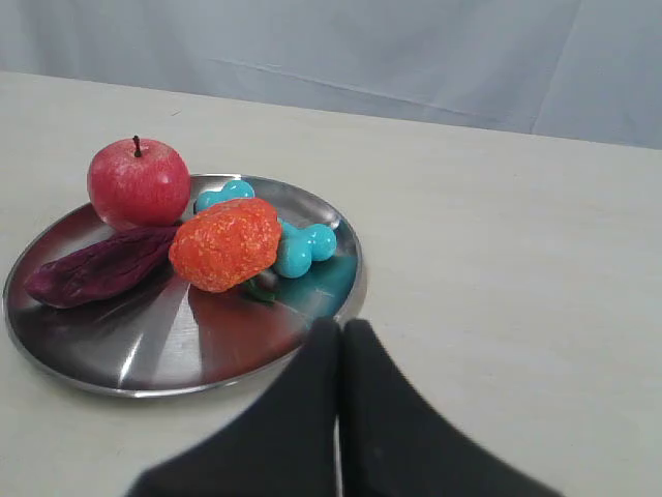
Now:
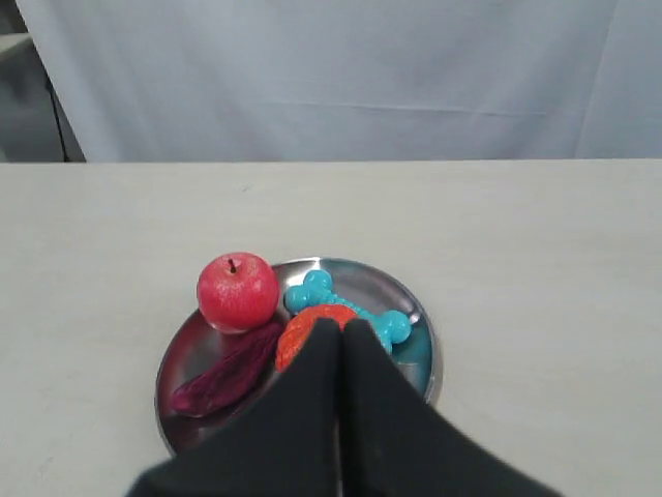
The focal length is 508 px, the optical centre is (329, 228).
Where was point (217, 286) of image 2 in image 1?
[114, 162]
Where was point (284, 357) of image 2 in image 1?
[180, 242]
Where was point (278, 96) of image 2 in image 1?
[230, 54]
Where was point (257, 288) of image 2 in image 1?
[163, 177]
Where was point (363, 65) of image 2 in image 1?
[323, 35]
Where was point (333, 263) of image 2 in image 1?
[258, 181]
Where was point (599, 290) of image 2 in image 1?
[542, 236]
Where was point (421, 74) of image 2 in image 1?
[381, 54]
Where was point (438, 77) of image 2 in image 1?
[397, 60]
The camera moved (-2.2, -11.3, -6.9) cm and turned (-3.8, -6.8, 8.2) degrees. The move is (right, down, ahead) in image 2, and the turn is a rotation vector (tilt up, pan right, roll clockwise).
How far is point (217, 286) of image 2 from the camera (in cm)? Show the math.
Match in image 1: (114, 162)
Lens distortion: small
Without the rotation = (114, 162) rotated by (3.8, 6.8, -8.2) degrees = (171, 157)
Disparity in y = 157 - 286 = -129 px
Pixels from centre = 157 - 228 = -71 px
Depth = (focal length * move down - pixels from centre * move ahead) / disparity = (508 * (-11.3) - (-71) * (-6.9)) / (-129) = (-5740.4 - 489.9) / (-129) = -6230.3 / (-129) = 48.3 cm
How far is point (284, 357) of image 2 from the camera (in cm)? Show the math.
Match in image 1: (180, 242)
Lens distortion: small
Without the rotation = (180, 242) rotated by (3.8, 6.8, -8.2) degrees = (245, 225)
Disparity in y = 225 - 357 = -132 px
Pixels from centre = 225 - 228 = -3 px
Depth = (focal length * move down - pixels from centre * move ahead) / disparity = (508 * (-11.3) - (-3) * (-6.9)) / (-132) = (-5740.4 - 20.7) / (-132) = -5761.1 / (-132) = 43.6 cm
